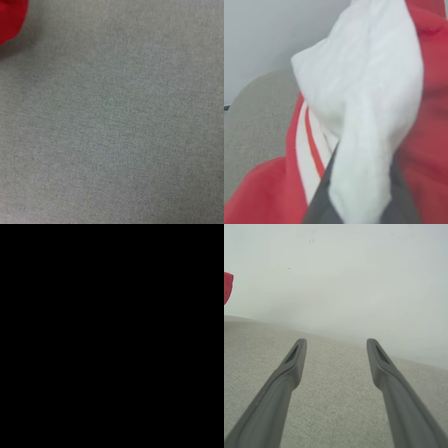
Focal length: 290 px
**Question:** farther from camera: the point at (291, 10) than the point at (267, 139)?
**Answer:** Yep

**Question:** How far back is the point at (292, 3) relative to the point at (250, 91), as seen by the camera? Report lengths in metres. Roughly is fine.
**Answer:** 0.10

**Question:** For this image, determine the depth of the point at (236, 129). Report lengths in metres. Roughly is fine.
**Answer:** 0.37

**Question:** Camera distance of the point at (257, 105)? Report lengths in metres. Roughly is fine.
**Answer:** 0.38

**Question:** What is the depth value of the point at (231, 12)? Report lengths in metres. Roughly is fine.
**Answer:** 0.54

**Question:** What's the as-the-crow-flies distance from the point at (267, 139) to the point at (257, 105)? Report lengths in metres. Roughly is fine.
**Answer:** 0.06

